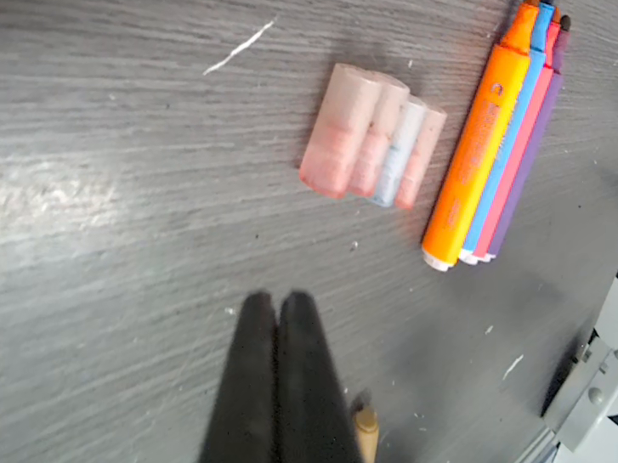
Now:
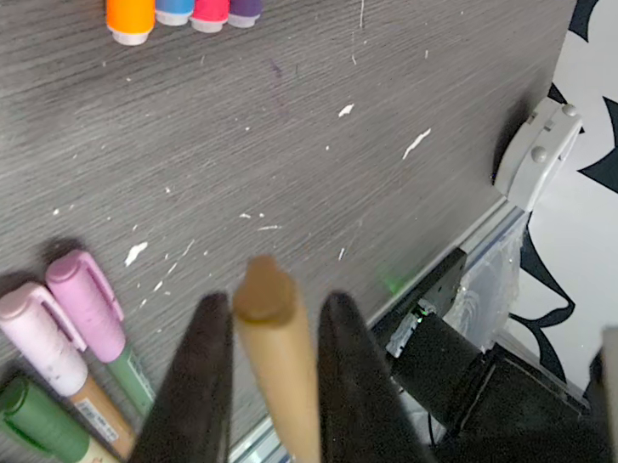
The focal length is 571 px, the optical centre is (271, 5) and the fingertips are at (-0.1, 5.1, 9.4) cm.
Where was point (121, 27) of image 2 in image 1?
[440, 256]
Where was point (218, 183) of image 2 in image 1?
[414, 382]
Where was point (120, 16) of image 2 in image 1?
[442, 249]
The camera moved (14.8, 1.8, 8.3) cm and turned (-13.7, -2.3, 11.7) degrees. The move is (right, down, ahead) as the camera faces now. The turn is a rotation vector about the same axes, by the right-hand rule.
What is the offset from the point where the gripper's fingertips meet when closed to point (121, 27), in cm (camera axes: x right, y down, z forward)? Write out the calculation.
Same point in image 1: (440, 256)
Lens distortion: small
With the camera's turn undone = (440, 256) rotated by (13.7, 2.3, -11.7) degrees = (485, 70)
Disparity in x = 485 − 121 = 364 px
Pixels from centre = 485 − 271 = 214 px
Depth = (focal length × move right − pixels from centre × move ahead) ÷ disparity = (571 × 14.8 − 214 × 8.3) ÷ 364 = (8450.8 − 1776.2) ÷ 364 = 6674.6 ÷ 364 = 18.3 cm
Right of the camera = (x − centre x) × depth ÷ focal length = (121 − 271) × 18.3 ÷ 571 = -4.8 cm
Down from the camera = (y − centre y) × depth ÷ focal length = (27 − 5) × 18.3 ÷ 571 = 0.7 cm
From the fingertips = (right, down, depth) − fingertips = (-4.8, 0.7, 18.3) − (-0.1, 5.1, 9.4) = (-4.7, -4.4, 8.9) cm
If I closed now, would that point be between the fingertips? no
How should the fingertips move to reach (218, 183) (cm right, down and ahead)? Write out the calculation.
Same point in image 1: (414, 382)
Lens distortion: small
With the camera's turn undone = (414, 382) rotated by (13.7, 2.3, -11.7) degrees = (475, 180)
Disparity in x = 475 − 218 = 257 px
Pixels from centre = 475 − 271 = 204 px
Depth = (focal length × move right − pixels from centre × move ahead) ÷ disparity = (571 × 14.8 − 204 × 8.3) ÷ 257 = (8450.8 − 1693.2) ÷ 257 = 6757.6 ÷ 257 = 26.3 cm
Right of the camera ≈ -2.4 cm
Down from the camera ≈ 7.7 cm
From the fingertips = (right, down, depth) − fingertips = (-2.4, 7.7, 26.3) − (-0.1, 5.1, 9.4) = (-2.3, 2.6, 16.9) cm
If I closed now, would that point be between the fingertips? no
